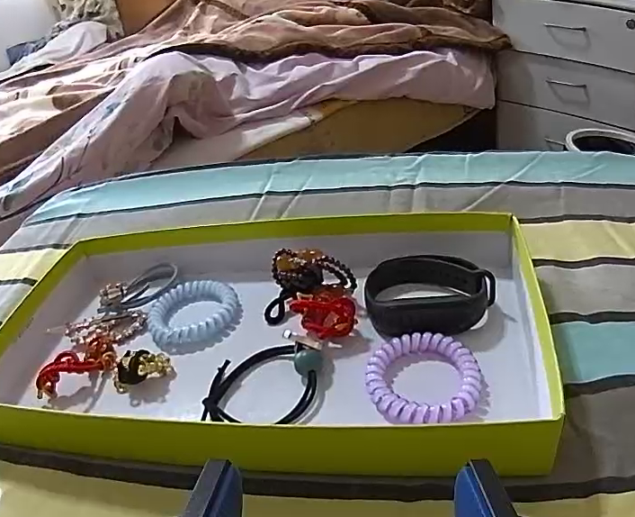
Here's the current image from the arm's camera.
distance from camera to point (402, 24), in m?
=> 1.224 metres
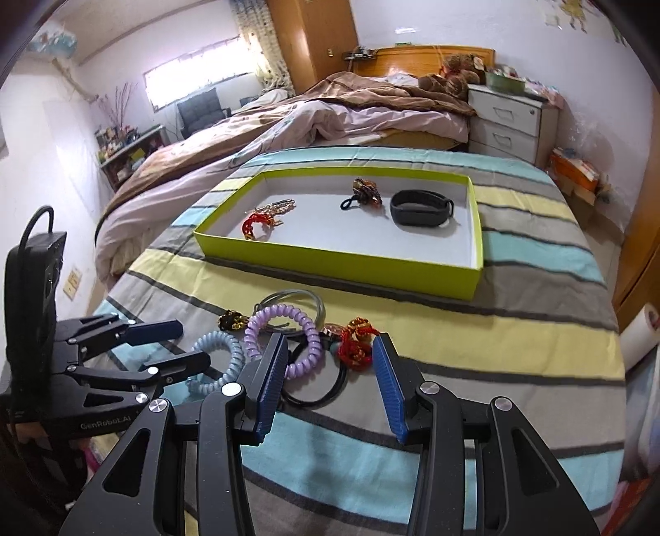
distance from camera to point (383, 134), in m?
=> 0.868 metres
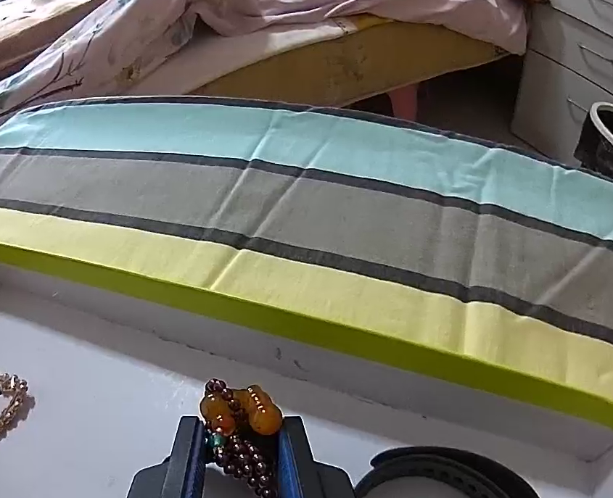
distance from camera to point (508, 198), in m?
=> 0.202 metres
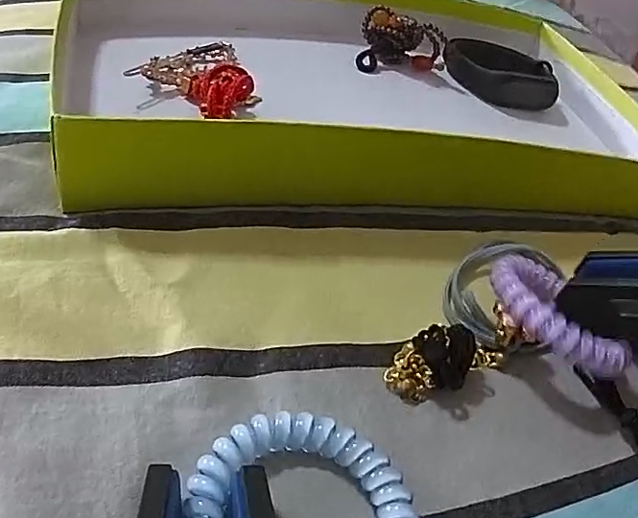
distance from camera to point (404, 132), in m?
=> 0.180 metres
